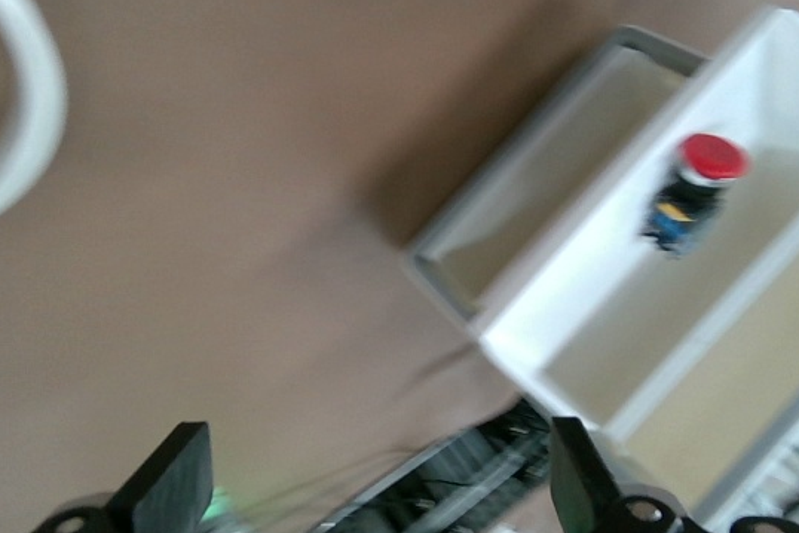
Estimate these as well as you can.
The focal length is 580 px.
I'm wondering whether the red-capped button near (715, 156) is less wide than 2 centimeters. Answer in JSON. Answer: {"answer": false}
